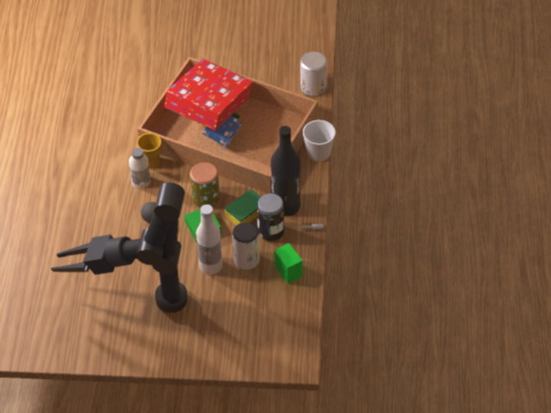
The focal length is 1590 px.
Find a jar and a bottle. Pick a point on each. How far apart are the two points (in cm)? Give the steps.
Jar: pixel (270, 217), depth ≈ 408.2 cm
Bottle: pixel (286, 173), depth ≈ 407.9 cm
Gap in the image plane ≈ 11.9 cm
Depth gap = 408.2 − 407.9 = 0.3 cm
Total distance = √(gap in the image plane² + depth gap²) = √(11.9² + 0.3²) = 11.9 cm
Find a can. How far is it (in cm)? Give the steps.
Pixel: (205, 184)
Opposite edges: (191, 185), (218, 184)
Size in pixels = √((218 − 191)² + (185 − 184)²) = 27 px
Actual size ≈ 7.0 cm
Depth = focal length × actual size ÷ size in pixels = 1590 × 7.0 ÷ 27 = 412.2 cm
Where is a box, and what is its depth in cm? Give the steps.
Pixel: (287, 263)
Opposite edges: (277, 249), (299, 278)
Size in pixels = √((299 − 277)² + (278 − 249)²) = 36 px
Actual size ≈ 9.4 cm
Depth = focal length × actual size ÷ size in pixels = 1590 × 9.4 ÷ 36 = 415.2 cm
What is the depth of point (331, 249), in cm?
515.3
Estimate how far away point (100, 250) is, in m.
3.882
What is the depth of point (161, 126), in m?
4.419
